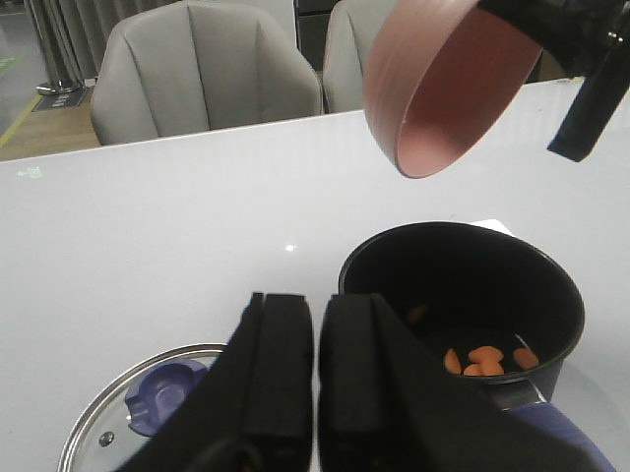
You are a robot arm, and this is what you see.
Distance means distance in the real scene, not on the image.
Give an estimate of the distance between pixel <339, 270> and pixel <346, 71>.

Around 72.0 cm.

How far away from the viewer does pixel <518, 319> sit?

About 40.6 cm from the camera.

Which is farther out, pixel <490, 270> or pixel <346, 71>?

The more distant is pixel <346, 71>.

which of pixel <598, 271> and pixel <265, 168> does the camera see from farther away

Pixel <265, 168> is the farther one.

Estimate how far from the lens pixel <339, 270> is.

Its depth is about 51.8 cm.

